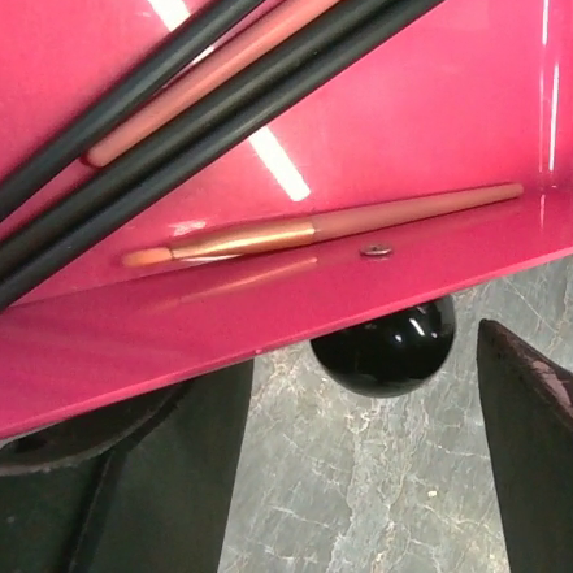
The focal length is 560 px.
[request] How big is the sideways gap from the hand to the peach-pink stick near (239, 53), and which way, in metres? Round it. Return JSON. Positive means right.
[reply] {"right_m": -0.02}
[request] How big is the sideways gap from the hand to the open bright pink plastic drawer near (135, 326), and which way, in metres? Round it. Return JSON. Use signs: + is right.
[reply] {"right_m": -0.04}
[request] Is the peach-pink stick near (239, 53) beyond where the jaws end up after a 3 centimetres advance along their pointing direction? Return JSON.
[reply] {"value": false}
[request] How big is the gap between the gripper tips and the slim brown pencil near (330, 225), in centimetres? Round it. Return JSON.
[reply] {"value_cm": 4}
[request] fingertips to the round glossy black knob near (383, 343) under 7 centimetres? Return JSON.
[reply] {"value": true}
